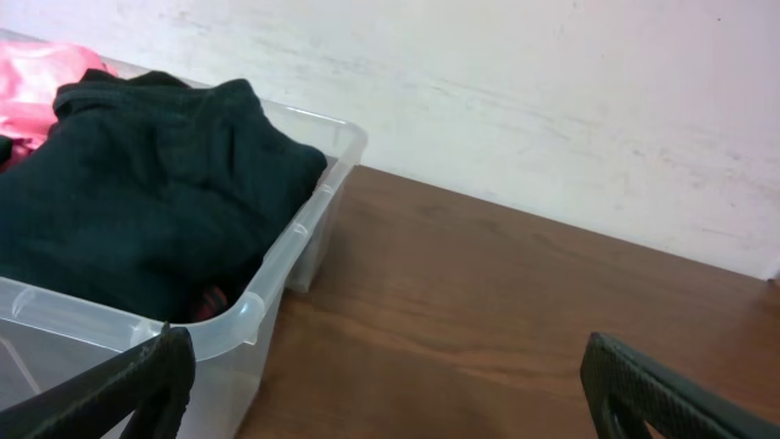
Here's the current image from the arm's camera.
(1) How far away does the pink garment at column 42, row 66 sit from the point where this was shot, in millimetres?
Solution: Approx. 310 millimetres.
(2) To get my fingers lined up with the pink garment at column 42, row 66, which way and how far do I move sideways, in millimetres?
Solution: Left: 275 millimetres.
(3) Still short of the container at column 63, row 333 after the jaws advance 17 millimetres straight ahead?
Solution: Yes.
(4) How far apart sideways are the gripper tips and the container at column 63, row 333, and in what direction, in millimetres?
Solution: Left: 117 millimetres.
